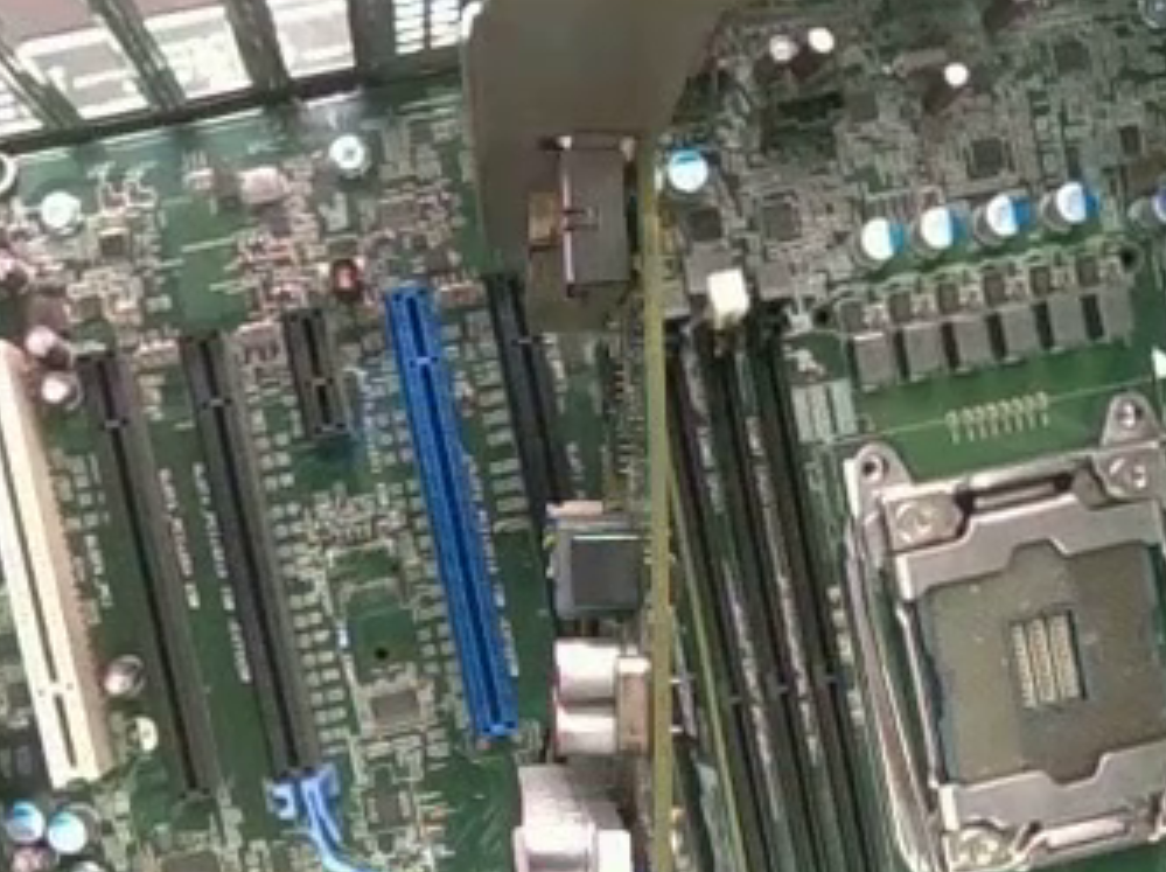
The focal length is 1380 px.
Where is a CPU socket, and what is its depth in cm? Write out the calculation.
Position in the image: (1052, 712)
Edge pixels: (1004, 472), (1080, 856)
Apparent size = sqrt((1080 - 1004)^2 + (856 - 472)^2) = 391 px
Actual size ≈ 8.2 cm
Distance from the camera = focal length * actual size / apparent size = 1380 * 8.2 / 391 = 28.9 cm
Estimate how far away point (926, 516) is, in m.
0.28
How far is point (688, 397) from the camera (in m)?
0.28
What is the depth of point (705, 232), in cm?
28.2
